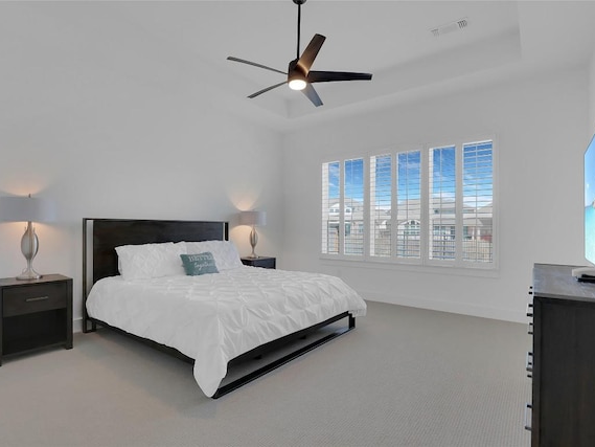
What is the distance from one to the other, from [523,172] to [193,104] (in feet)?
14.5

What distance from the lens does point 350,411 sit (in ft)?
7.36

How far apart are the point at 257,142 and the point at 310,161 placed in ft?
3.26

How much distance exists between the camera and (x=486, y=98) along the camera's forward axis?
15.0 ft

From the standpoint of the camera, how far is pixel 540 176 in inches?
167

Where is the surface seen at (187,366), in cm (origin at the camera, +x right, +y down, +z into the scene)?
(-92, 120, 287)

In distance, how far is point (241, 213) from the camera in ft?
18.2

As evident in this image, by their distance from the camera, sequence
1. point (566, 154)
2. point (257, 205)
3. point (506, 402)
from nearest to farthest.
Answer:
1. point (506, 402)
2. point (566, 154)
3. point (257, 205)

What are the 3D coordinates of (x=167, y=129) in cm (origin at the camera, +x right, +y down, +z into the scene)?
(-176, -127, 462)

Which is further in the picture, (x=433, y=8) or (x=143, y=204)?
(x=143, y=204)

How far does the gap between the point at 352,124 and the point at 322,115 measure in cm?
53

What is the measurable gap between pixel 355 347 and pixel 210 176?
326 centimetres

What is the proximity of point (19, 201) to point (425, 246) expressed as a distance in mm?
4772

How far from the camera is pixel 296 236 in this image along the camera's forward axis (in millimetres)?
6446

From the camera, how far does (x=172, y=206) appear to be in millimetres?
4697

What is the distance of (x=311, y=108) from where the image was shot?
18.1 ft

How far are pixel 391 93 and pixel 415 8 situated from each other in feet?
4.53

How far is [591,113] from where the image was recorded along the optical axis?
3.75 meters

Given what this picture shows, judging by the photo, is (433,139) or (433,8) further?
(433,139)

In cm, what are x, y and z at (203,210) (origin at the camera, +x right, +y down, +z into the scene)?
(-142, -19, 515)

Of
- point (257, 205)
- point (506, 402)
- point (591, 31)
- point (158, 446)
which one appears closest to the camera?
point (158, 446)

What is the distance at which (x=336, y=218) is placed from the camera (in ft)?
19.6

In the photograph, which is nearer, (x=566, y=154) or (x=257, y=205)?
(x=566, y=154)
